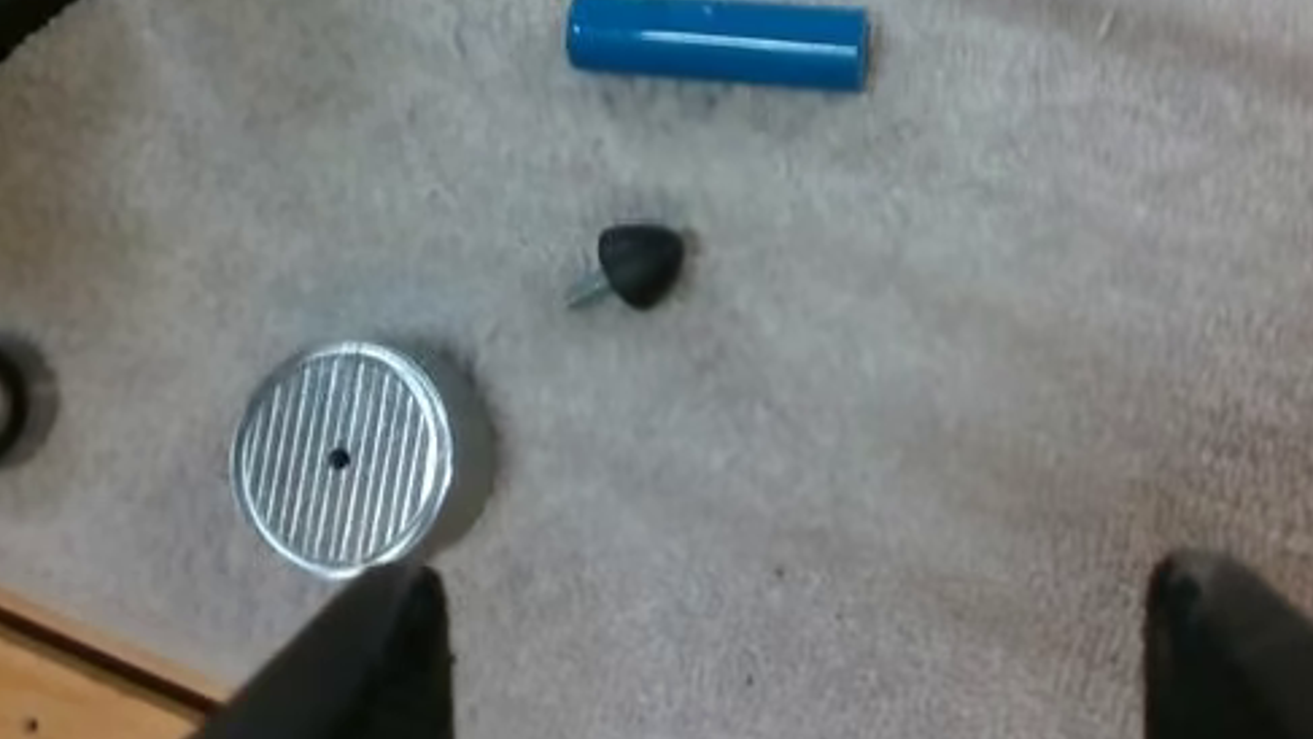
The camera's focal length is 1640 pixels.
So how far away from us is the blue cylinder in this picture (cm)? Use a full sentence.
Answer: Seen from the camera, the blue cylinder lies at a depth of 34.9 cm.
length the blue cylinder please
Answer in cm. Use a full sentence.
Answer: The longest side of the blue cylinder is approximately 6.5 cm.
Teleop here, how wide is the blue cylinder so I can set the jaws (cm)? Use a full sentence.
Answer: The blue cylinder has a width of 1.7 cm.
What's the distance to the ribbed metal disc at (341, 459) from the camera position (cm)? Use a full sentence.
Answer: In camera coordinates, the ribbed metal disc at (341, 459) has a depth of 34.4 cm.
